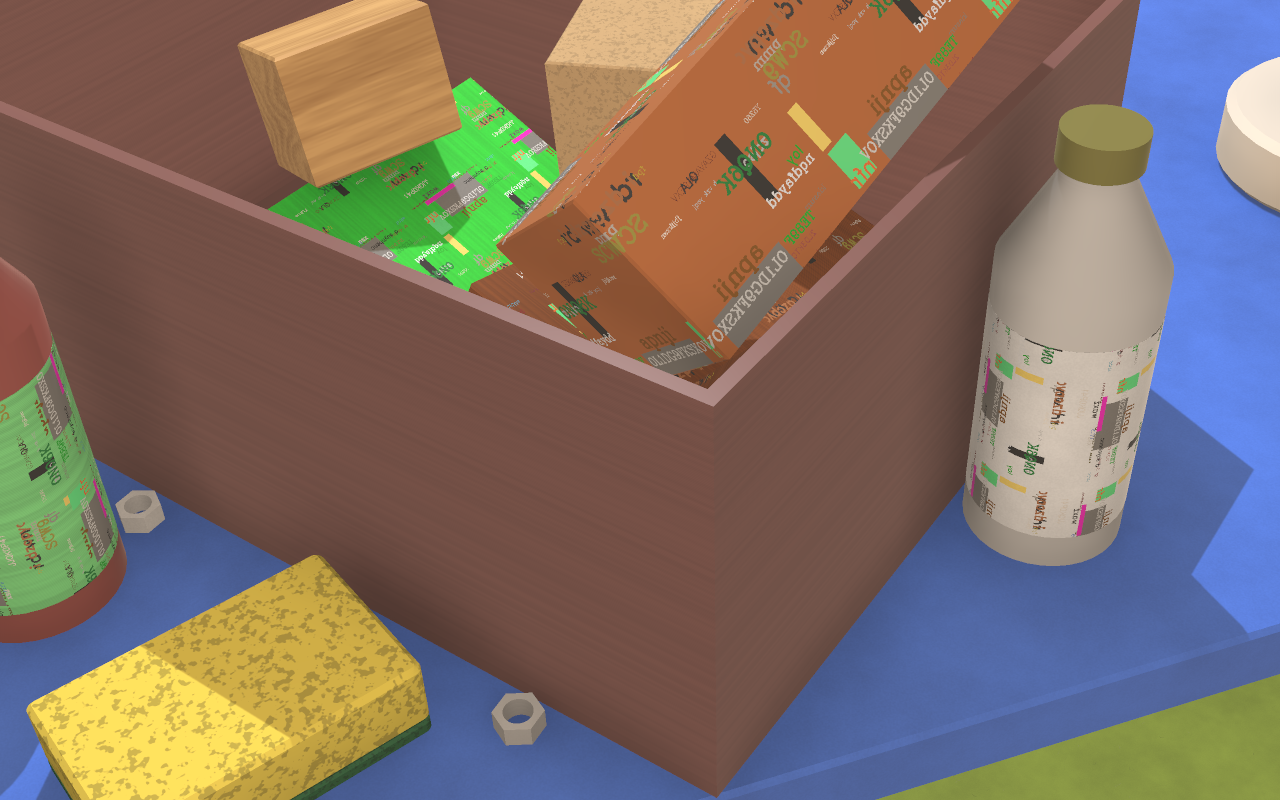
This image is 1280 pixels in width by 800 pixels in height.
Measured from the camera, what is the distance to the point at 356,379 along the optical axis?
1.712 feet

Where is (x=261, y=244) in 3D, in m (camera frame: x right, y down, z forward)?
(-0.120, -0.049, 0.511)

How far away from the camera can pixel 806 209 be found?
486 millimetres

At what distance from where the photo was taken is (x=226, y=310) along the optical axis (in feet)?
1.792

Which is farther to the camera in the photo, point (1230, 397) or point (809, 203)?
point (1230, 397)

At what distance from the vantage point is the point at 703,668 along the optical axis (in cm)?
49.6

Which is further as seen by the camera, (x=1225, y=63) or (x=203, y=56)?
(x=1225, y=63)

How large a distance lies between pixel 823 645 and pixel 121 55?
41.1cm

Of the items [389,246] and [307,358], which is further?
[389,246]

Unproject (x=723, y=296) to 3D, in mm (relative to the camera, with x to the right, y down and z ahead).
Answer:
(24, -30, 470)

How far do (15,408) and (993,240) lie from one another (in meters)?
0.343

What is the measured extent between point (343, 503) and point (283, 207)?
176 millimetres

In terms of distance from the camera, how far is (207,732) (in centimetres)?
52.1

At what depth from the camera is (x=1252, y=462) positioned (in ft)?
2.133

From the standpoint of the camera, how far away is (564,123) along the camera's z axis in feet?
2.081

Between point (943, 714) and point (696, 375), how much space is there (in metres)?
0.146

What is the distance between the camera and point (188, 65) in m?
0.753

